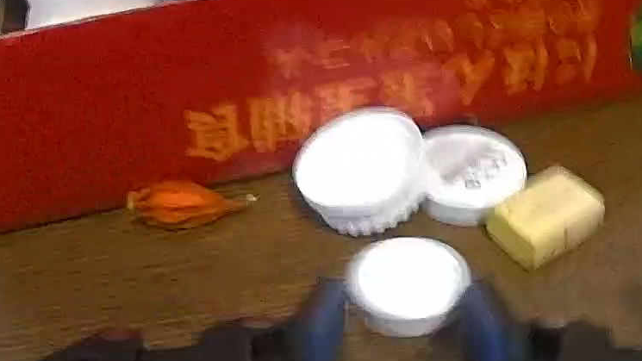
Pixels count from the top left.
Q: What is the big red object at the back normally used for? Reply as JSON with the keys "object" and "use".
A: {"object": "red box", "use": "holding or packaging things"}
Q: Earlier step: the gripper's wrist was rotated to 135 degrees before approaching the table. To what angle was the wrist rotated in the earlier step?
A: 135 degrees
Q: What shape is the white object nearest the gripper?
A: It is round, like a short disc.
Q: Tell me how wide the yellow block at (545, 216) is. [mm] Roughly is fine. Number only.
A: 24
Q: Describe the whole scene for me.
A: A brown wood-look surface holds several small items, including three round white objects, a pale yellow block and an orange papery pod. Behind them is a large red box with upside-down gold lettering. Part of a gripper shows blurred at the bottom of the view.
